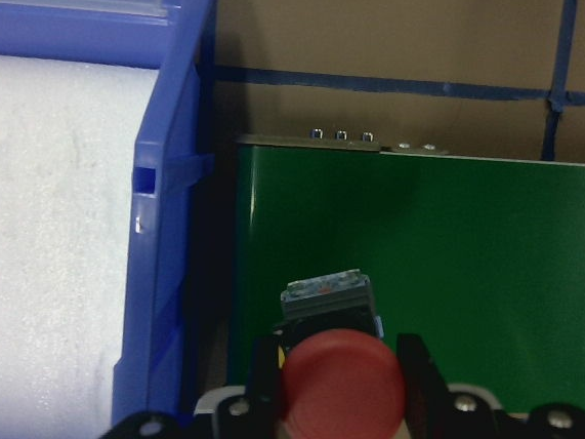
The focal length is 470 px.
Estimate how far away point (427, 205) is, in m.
0.266
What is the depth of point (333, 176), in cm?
26.3
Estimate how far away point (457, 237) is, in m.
0.268
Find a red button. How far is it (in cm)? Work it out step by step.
Pixel: (343, 382)
Edges: (283, 384), (403, 384)
Span in the image = 403 − 283 = 120 px
Real span ≈ 3.4 cm
Distance from the camera = focal length × real span ÷ span in the image = 470 × 3.4 ÷ 120 = 13.3 cm
